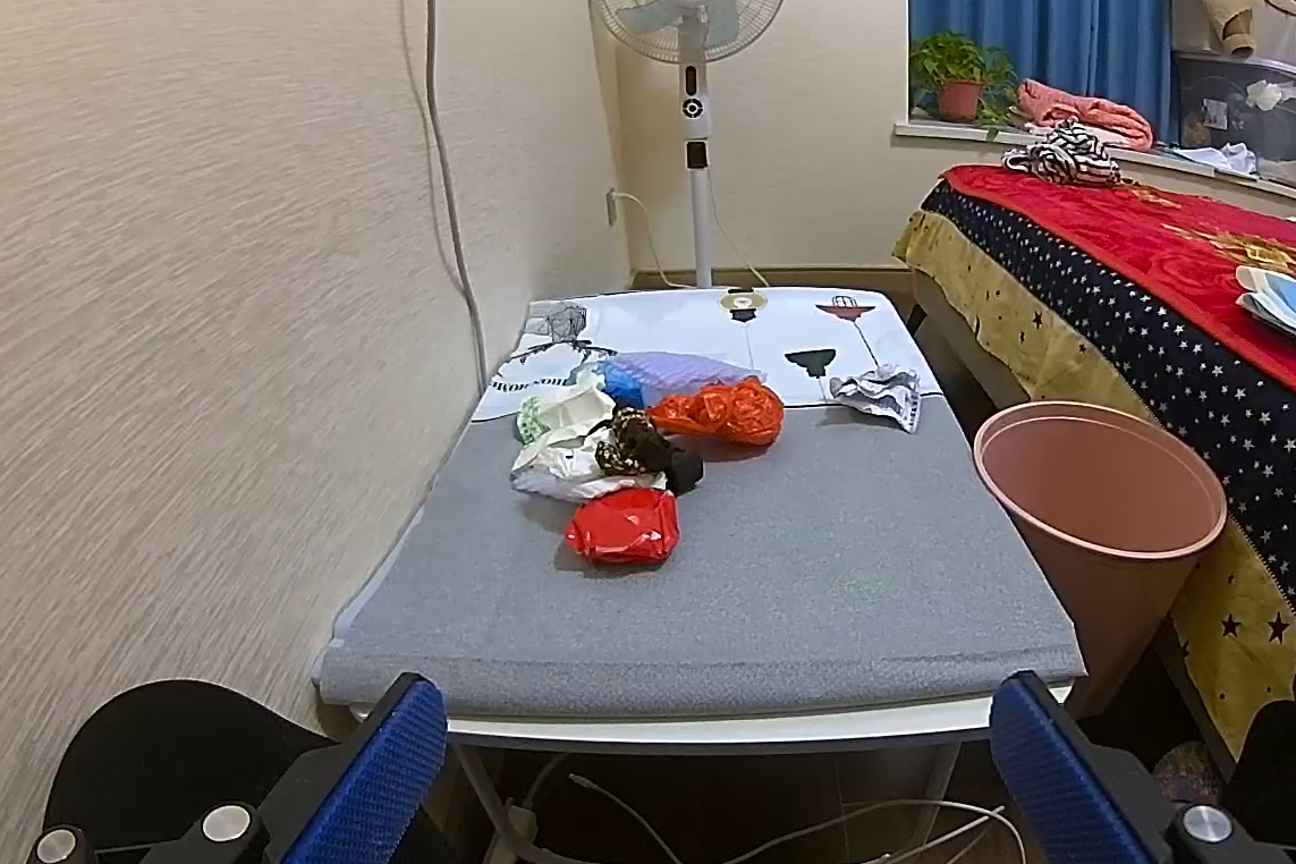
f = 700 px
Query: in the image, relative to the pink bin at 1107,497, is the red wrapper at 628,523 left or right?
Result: left
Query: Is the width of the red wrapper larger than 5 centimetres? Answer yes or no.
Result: yes
